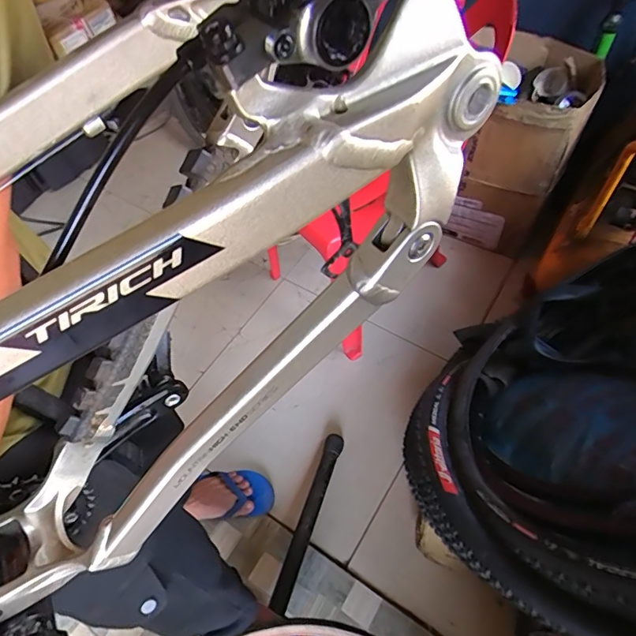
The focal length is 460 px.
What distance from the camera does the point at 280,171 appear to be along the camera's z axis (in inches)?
5.74

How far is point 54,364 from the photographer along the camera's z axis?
152 millimetres

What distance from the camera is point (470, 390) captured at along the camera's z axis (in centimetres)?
81.7

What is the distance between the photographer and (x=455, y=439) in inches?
28.21

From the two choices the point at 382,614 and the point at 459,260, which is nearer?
the point at 382,614

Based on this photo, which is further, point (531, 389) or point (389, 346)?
point (389, 346)

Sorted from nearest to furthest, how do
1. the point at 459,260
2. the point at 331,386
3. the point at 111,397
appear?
the point at 111,397
the point at 331,386
the point at 459,260

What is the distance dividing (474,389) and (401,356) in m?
0.422

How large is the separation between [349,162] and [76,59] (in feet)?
0.557

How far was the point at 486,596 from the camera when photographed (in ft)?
3.071

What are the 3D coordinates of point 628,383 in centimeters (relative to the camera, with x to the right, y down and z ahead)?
(50.1, 10.6, 73.8)

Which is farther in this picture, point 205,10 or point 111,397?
point 111,397

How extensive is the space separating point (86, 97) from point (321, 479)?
97.5 cm

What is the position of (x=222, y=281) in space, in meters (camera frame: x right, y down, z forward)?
(-0.296, -0.114, 1.421)

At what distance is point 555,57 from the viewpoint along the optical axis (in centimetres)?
104.2

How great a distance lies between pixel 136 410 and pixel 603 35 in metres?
1.260

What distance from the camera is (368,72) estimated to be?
0.152 m

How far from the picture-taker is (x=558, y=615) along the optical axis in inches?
19.10

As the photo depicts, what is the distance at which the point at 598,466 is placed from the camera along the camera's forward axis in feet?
2.030

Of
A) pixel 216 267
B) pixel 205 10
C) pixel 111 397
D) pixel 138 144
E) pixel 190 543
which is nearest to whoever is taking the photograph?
pixel 216 267

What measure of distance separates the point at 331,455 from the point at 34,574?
0.832 metres

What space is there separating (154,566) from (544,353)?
68.0 cm

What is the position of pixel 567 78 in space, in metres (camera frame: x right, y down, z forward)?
(0.574, -0.551, 1.051)
